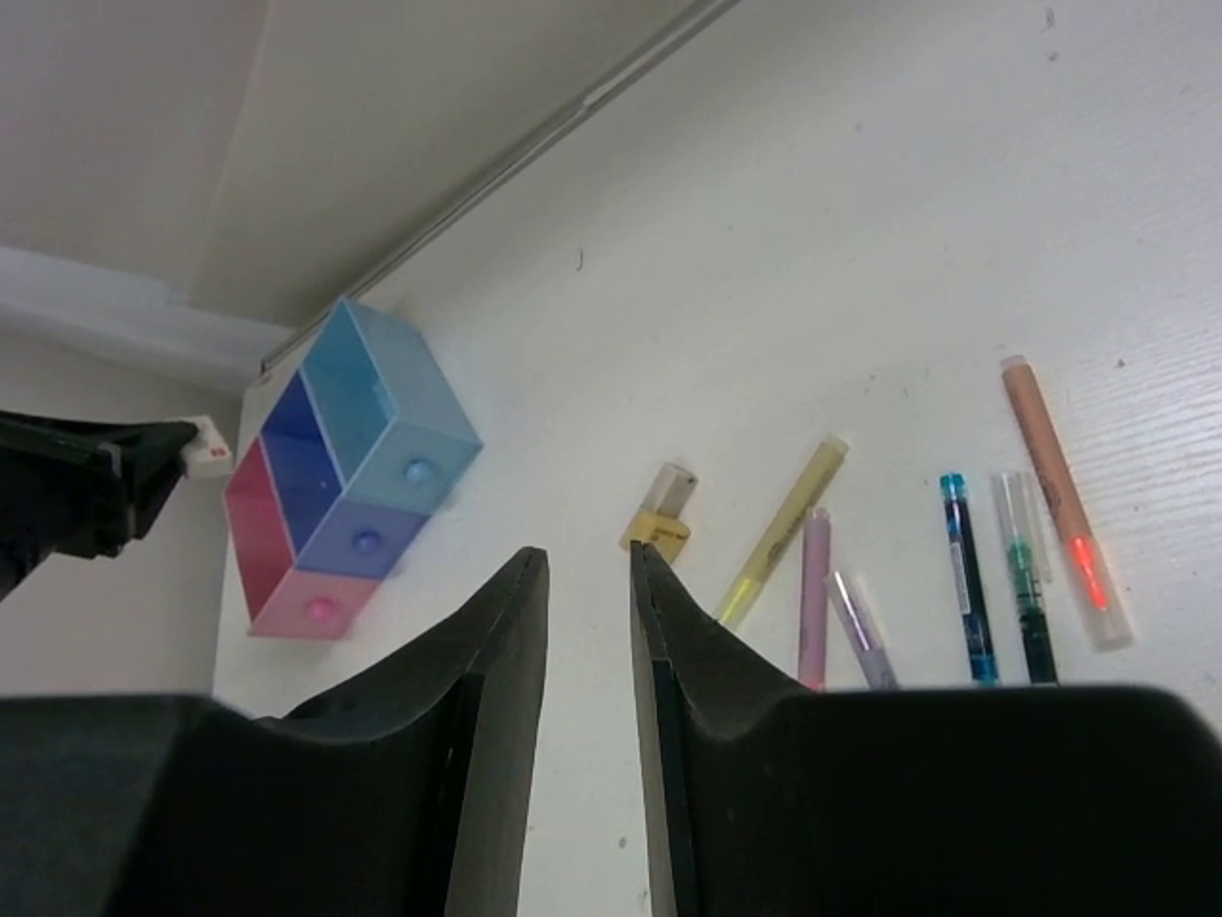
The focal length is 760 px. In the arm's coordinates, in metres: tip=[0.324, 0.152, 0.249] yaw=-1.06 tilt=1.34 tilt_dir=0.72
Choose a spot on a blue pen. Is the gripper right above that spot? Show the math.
Blue pen: at (969, 587)
Where the gripper would land: (967, 664)
Offset right in the image ≈ 0.007 m
Offset up in the image ≈ 0.029 m
Image right, in the arm's axes = (cos(yaw), sin(yaw)) = (cos(-1.06), sin(-1.06)) = (0.489, -0.872)
Image up, in the arm's axes = (-sin(yaw), cos(yaw)) = (0.872, 0.489)
Move = offset right × image right + offset up × image up = 0.007 × (0.489, -0.872) + 0.029 × (0.872, 0.489) = (0.029, 0.008) m
New position = tip + move = (0.324, 0.152) + (0.029, 0.008) = (0.353, 0.160) m
Length of the move = √(0.029² + 0.008²) = 0.030 m
Lined up (within 0.02 m)? 0.030 ≥ 0.02, so no
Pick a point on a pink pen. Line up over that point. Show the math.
Pink pen: at (816, 533)
Where the gripper would land: (967, 664)
Offset right in the image ≈ -0.056 m
Offset up in the image ≈ 0.066 m
Image right, in the arm's axes = (cos(yaw), sin(yaw)) = (cos(-1.06), sin(-1.06)) = (0.489, -0.872)
Image up, in the arm's axes = (-sin(yaw), cos(yaw)) = (0.872, 0.489)
Move = offset right × image right + offset up × image up = -0.056 × (0.489, -0.872) + 0.066 × (0.872, 0.489) = (0.030, 0.081) m
New position = tip + move = (0.324, 0.152) + (0.030, 0.081) = (0.354, 0.233) m
Length of the move = √(0.030² + 0.081²) = 0.086 m
Lined up before the move (within 0.02 m)? 0.086 ≥ 0.02, so no
